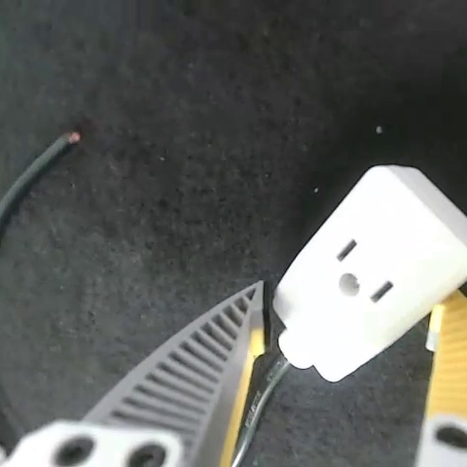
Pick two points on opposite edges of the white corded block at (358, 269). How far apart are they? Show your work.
Physical span ≈ 3.1 cm
Edge pixels: (319, 230), (413, 324)
Apparent span = √((413 - 319)² + (324 - 230)²) = 133 px
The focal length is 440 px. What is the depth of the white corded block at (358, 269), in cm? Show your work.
Depth = focal length × physical span / apparent span = 440 × 3.1 / 133 = 10.3 cm
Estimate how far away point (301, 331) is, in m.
0.117
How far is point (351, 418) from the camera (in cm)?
13.5
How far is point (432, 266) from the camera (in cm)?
9.5
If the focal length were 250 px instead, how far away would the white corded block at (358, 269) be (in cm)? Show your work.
Depth = focal length × physical span / apparent span = 250 × 3.1 / 133 = 5.8 cm
